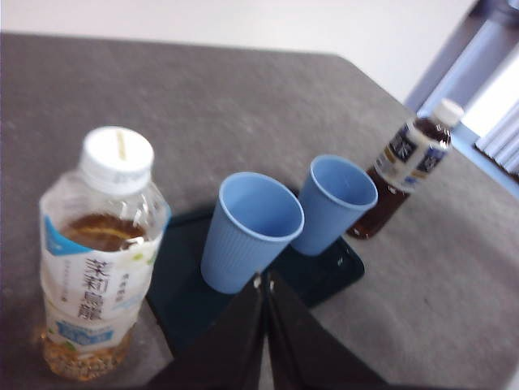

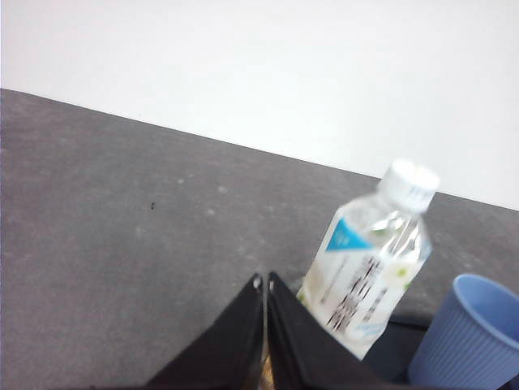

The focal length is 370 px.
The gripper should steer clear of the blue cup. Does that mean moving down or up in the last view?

Up.

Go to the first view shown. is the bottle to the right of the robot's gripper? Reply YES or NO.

NO.

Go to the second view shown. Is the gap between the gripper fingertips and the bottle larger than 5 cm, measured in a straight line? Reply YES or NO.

YES.

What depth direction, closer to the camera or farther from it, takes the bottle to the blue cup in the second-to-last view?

Farther.

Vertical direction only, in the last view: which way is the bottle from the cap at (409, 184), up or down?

Down.

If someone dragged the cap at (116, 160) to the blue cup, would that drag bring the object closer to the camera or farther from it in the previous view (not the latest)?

Farther.

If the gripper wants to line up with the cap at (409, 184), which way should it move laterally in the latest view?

Right.

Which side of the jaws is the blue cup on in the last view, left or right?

Right.

